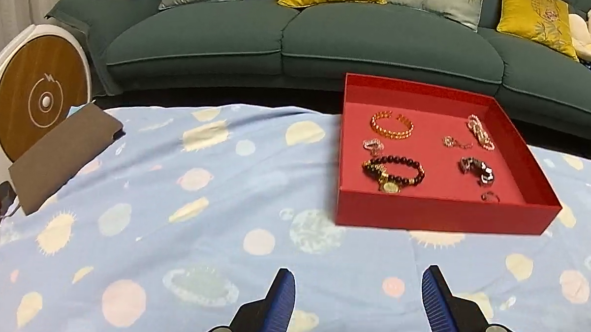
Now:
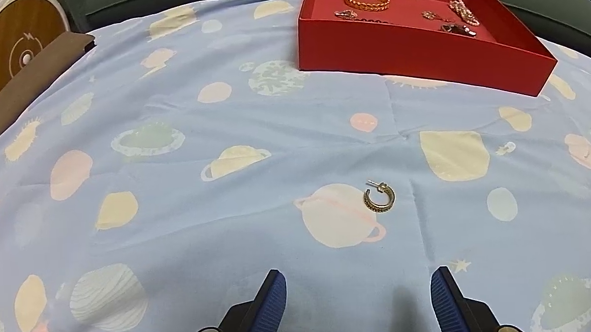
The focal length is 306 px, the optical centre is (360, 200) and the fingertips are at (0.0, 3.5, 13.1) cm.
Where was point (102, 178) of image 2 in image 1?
[159, 315]
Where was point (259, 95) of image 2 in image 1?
[301, 252]
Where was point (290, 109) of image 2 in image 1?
[330, 272]
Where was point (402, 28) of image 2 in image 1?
[428, 199]
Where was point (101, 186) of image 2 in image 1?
[159, 323]
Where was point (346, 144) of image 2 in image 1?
[380, 310]
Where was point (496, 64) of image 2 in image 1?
[509, 218]
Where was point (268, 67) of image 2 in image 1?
[307, 218]
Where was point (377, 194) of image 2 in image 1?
out of view
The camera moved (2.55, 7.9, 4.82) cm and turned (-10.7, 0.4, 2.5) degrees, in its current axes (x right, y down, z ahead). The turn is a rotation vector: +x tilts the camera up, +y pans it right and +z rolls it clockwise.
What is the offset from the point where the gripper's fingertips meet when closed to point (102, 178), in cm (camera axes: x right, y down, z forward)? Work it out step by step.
In image 1: (159, 315)
Lens distortion: too large to triangulate
Depth ~ 15.9 cm
Right of the camera ~ -18.3 cm
Down from the camera ~ -1.5 cm
From the fingertips = (right, down, depth) - fingertips = (-18.3, -1.5, 15.9) - (0.0, 3.5, 13.1) = (-18.3, -5.0, 2.8) cm
Between the fingers? no
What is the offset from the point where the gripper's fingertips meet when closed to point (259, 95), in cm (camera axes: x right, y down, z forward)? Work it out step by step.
In image 1: (301, 252)
Lens distortion: too large to triangulate
Depth ~ 21.6 cm
Right of the camera ~ -7.8 cm
Down from the camera ~ -8.0 cm
From the fingertips = (right, down, depth) - fingertips = (-7.8, -8.0, 21.6) - (0.0, 3.5, 13.1) = (-7.8, -11.5, 8.5) cm
Between the fingers? no
